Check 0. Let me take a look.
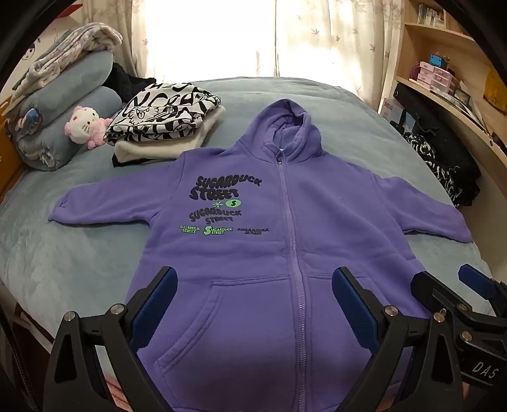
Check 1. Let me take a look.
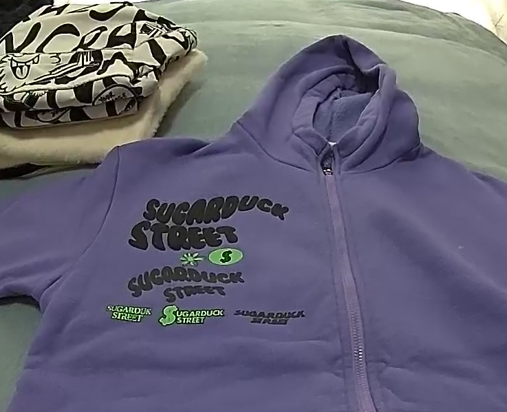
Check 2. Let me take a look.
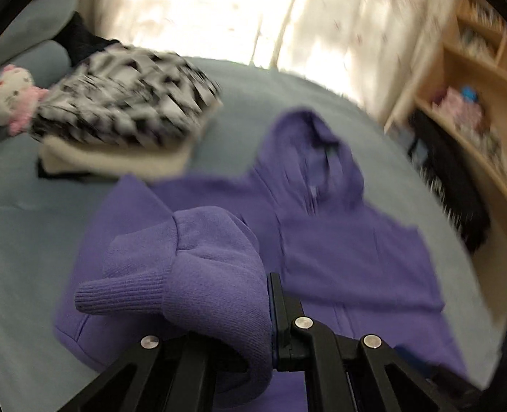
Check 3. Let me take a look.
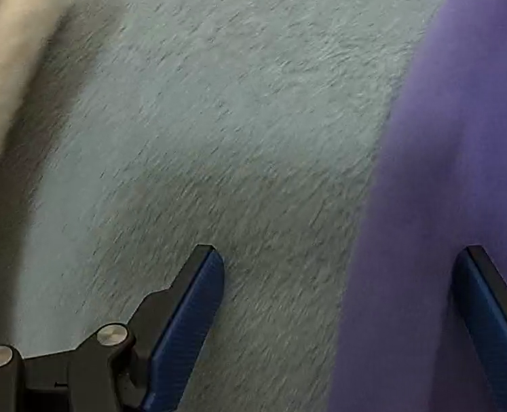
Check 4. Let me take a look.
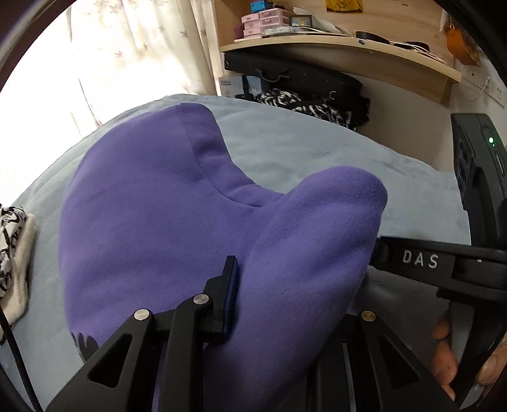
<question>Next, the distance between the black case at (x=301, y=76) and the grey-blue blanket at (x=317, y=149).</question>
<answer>613 mm</answer>
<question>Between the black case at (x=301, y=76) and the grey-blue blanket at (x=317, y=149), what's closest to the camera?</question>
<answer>the grey-blue blanket</answer>
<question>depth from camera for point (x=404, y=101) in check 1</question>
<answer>492 mm</answer>
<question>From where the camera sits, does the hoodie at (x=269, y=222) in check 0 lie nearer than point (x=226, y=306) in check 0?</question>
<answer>no</answer>
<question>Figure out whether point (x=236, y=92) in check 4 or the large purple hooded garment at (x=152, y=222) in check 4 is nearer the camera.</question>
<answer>the large purple hooded garment at (x=152, y=222) in check 4</answer>
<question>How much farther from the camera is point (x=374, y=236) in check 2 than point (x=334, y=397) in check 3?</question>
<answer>255 mm</answer>
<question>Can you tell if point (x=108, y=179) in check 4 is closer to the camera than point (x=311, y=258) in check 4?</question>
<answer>no</answer>
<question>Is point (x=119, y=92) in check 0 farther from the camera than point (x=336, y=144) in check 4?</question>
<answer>yes</answer>
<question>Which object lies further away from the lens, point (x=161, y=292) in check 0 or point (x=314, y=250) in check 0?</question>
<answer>point (x=314, y=250) in check 0</answer>
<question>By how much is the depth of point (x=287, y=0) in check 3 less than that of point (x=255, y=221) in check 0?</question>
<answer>193 mm</answer>
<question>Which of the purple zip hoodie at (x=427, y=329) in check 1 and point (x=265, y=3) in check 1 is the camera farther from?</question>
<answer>point (x=265, y=3) in check 1</answer>
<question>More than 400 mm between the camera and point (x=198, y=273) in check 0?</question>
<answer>no</answer>
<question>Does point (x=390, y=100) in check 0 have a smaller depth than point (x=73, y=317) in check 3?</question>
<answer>no</answer>
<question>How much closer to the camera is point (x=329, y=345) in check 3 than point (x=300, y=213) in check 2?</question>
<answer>230 mm</answer>
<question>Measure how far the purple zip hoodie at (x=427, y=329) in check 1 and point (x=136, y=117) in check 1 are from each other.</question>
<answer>391 mm</answer>
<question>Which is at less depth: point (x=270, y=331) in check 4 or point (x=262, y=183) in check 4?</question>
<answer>point (x=270, y=331) in check 4</answer>
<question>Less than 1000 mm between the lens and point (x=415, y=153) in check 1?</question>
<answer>yes</answer>
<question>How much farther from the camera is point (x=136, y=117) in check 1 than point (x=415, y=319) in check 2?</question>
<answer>248 mm</answer>
